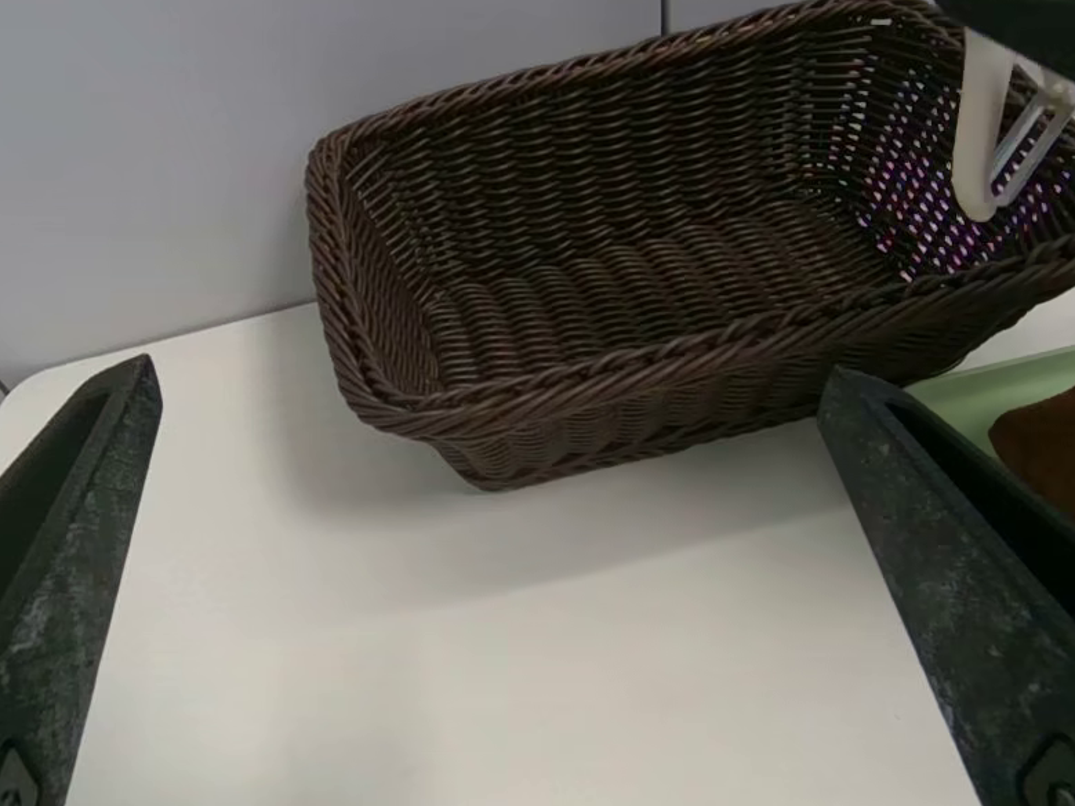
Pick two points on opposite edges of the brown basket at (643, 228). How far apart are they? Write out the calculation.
Real span: about 19.0 cm
Edge pixels: (676, 34), (773, 424)
Apparent span = sqrt((773 - 676)^2 + (424 - 34)^2) = 402 px
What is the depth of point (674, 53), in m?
0.417
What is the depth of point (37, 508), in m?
0.091
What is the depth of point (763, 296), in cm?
43.0
